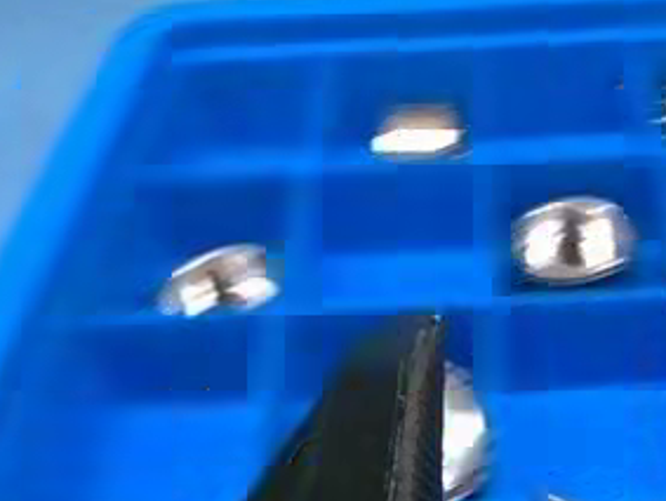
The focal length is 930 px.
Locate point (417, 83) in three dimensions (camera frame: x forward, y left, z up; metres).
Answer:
(0.270, -0.026, 0.049)

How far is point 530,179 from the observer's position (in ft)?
0.79

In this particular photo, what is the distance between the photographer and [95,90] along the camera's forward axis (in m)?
0.26

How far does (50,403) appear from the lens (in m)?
0.21

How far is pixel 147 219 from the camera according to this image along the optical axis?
25.7 cm

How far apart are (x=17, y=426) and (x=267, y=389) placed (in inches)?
2.09

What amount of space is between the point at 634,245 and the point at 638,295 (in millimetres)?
39

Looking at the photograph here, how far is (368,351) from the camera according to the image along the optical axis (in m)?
0.09

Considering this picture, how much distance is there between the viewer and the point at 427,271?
0.833 feet

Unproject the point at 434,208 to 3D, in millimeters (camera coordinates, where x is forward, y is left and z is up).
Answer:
(250, -28, 11)

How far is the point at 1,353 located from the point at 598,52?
17.5 centimetres

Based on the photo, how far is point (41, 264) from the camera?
21.2 centimetres

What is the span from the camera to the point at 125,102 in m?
0.25

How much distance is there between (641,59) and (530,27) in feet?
0.11

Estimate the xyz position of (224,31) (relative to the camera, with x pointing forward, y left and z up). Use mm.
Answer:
(274, 31, 64)

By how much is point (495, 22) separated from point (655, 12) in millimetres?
47

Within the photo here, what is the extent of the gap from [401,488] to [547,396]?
0.16 meters

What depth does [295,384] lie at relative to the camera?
219 mm
